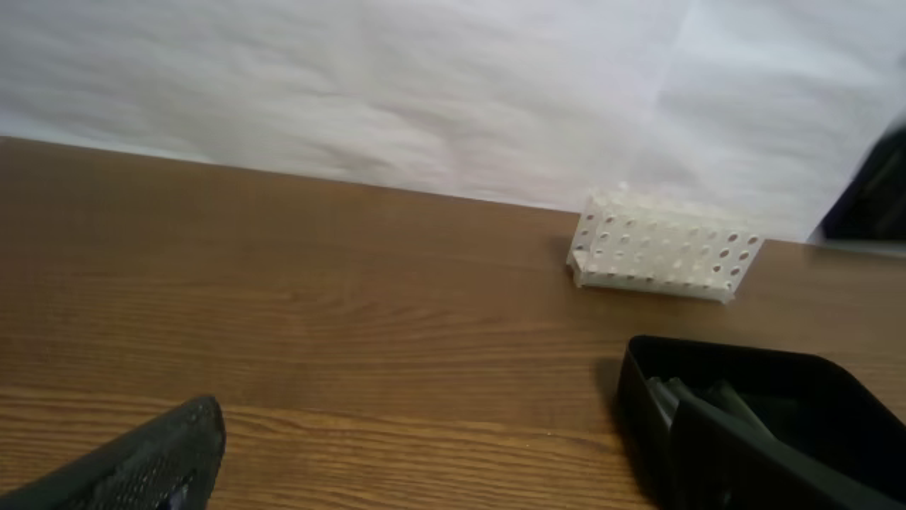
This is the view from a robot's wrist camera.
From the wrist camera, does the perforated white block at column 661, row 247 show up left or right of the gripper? Right
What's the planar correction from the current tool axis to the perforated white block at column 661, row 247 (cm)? 21.4 cm to the right / 12.6 cm down
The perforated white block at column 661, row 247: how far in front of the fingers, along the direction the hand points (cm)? About 36.2 cm
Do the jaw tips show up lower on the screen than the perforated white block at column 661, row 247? Yes
